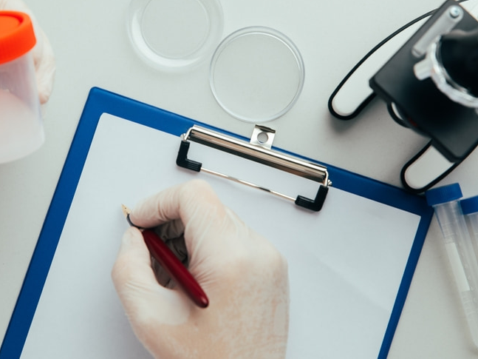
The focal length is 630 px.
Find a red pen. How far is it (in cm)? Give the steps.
Pixel: (171, 264)
Edges: (123, 205), (207, 306)
Span in the image = √((207 − 123)² + (306 − 205)²) = 131 px
Real span ≈ 7.7 cm
Distance from the camera = focal length × real span ÷ span in the image = 630 × 7.7 ÷ 131 = 37.0 cm
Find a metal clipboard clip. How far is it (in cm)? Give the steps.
Pixel: (256, 155)
Edges: (182, 136), (329, 185)
Span in the image = √((329 − 182)² + (185 − 136)²) = 155 px
Real span ≈ 10.3 cm
Distance from the camera = focal length × real span ÷ span in the image = 630 × 10.3 ÷ 155 = 41.9 cm
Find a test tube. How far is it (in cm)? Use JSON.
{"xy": [464, 265], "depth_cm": 42.5}
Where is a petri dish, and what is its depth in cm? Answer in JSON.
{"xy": [174, 22], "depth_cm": 44.3}
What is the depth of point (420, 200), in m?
0.429
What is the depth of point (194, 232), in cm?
38.3
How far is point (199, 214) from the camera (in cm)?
38.5
